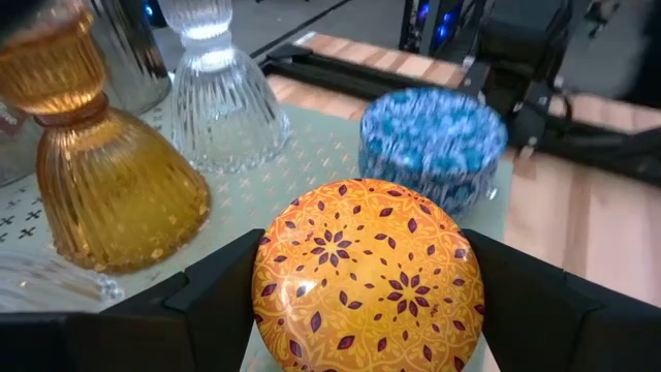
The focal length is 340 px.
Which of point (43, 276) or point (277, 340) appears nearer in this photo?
point (277, 340)

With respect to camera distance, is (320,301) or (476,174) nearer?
(320,301)

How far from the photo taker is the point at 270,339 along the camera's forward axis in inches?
3.56

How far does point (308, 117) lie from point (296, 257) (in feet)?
0.529

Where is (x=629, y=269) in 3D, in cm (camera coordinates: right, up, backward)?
(29.1, -7.8, -32.5)

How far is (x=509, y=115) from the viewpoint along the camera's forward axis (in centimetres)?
44.3

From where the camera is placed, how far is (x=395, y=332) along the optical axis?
86mm

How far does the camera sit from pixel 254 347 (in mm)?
119

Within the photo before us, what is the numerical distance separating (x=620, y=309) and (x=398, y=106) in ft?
0.440

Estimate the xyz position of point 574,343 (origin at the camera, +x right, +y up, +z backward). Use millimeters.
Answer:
(44, -28, -61)

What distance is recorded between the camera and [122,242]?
0.142 m

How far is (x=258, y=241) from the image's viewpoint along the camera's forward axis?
9.6cm

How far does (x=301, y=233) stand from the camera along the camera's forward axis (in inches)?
3.99

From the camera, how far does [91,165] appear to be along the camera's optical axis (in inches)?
5.07

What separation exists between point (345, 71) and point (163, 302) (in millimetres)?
558

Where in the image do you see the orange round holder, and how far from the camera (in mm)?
[367,273], 92 mm

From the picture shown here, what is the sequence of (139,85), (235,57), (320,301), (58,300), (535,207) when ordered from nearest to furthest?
1. (320,301)
2. (58,300)
3. (235,57)
4. (139,85)
5. (535,207)

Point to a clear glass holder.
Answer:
(222,103)

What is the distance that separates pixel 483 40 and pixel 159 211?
39.3 centimetres

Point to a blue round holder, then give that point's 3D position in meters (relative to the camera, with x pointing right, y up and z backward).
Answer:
(433, 146), at (0.045, 0.020, -0.150)

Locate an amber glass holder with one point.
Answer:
(115, 176)
